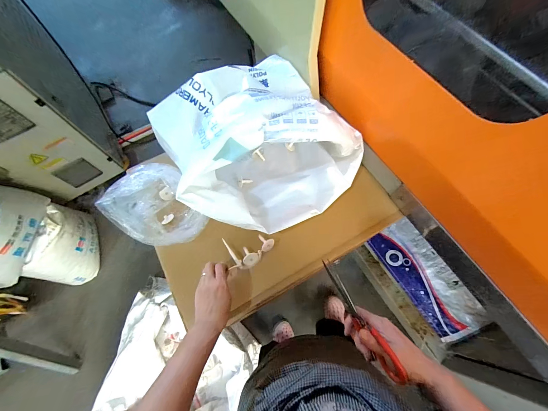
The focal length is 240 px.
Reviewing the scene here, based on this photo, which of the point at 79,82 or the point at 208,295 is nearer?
the point at 208,295

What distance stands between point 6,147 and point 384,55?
49.20 inches

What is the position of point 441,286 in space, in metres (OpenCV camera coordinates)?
(0.676, 0.326, 0.964)

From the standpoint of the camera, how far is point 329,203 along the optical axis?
0.58m

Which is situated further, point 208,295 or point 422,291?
point 422,291

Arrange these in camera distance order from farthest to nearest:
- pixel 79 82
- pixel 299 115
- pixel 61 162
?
pixel 79 82 > pixel 61 162 > pixel 299 115

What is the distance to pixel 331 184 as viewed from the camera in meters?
0.58

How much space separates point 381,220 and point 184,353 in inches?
19.92

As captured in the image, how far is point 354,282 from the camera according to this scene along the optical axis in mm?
1204

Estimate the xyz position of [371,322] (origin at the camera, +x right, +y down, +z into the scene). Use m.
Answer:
(0.148, 0.177, 0.361)

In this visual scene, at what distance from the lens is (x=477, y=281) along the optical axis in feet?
1.65

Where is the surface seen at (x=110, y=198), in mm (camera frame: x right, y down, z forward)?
(-332, -15, 485)

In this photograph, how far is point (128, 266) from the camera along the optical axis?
130.4 centimetres

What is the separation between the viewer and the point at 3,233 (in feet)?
2.67

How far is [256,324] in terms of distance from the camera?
1.15m

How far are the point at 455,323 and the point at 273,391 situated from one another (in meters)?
0.88

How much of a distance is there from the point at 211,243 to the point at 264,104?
32.2cm

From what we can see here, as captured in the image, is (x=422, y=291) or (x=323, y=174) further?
(x=422, y=291)

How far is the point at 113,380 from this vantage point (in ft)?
2.96

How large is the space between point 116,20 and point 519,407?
283.2 cm

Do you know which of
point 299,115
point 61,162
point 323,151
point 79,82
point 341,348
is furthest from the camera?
point 79,82

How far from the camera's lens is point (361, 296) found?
1.19 metres

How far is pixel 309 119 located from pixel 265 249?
28.9 centimetres
